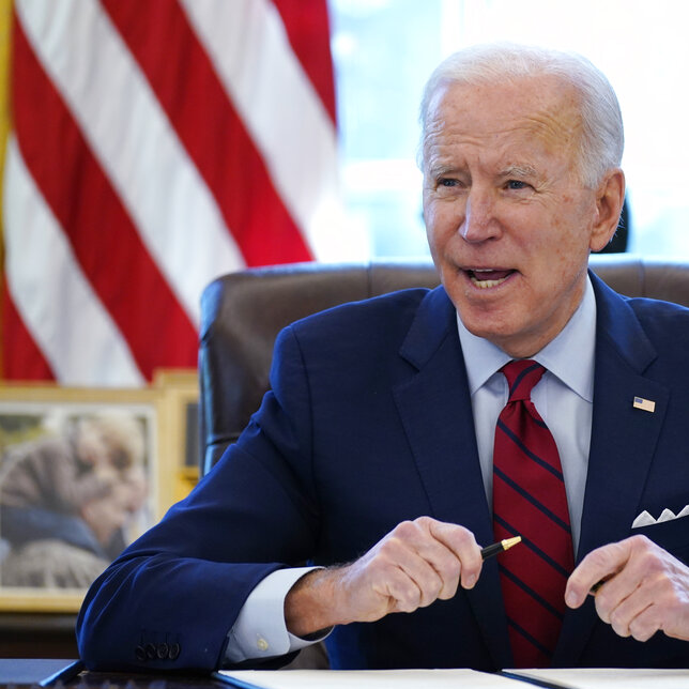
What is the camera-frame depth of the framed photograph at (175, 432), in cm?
612.1
